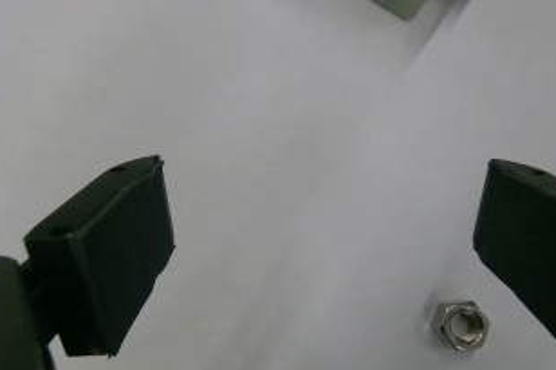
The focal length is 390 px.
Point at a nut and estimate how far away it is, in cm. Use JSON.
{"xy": [459, 322], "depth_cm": 18.2}
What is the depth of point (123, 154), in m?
0.196
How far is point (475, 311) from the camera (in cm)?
17.4
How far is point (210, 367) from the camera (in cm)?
17.8
